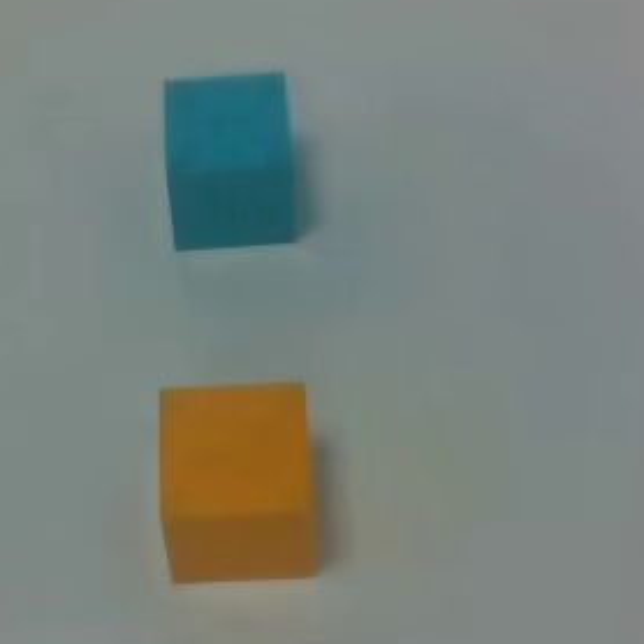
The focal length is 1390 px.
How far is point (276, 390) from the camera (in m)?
0.379
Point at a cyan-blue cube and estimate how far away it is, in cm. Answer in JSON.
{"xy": [230, 144], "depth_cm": 43.6}
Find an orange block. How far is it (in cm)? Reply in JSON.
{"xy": [235, 441], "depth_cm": 37.1}
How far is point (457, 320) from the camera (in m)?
0.436
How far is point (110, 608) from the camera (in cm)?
38.1
